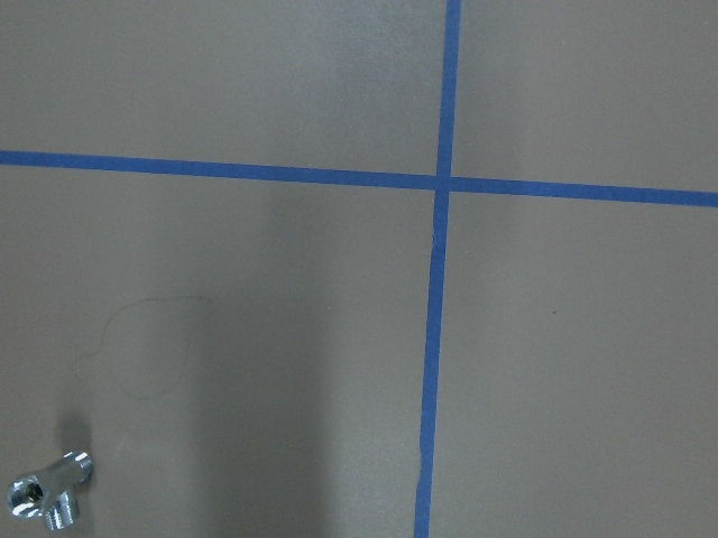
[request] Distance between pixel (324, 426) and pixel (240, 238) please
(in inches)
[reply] 6
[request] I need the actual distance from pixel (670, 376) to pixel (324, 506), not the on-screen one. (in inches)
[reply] 10
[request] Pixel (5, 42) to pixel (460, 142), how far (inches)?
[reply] 13
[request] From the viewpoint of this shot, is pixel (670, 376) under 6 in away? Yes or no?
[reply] no
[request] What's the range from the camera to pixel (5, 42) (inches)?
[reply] 14
